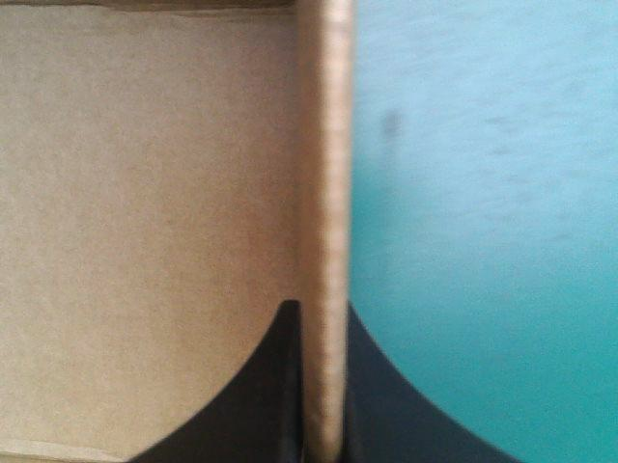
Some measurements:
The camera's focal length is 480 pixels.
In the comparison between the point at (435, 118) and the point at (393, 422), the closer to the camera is the point at (393, 422).
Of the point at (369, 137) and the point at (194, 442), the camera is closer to the point at (194, 442).
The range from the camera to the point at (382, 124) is 0.18 m.
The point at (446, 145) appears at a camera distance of 0.18 m.
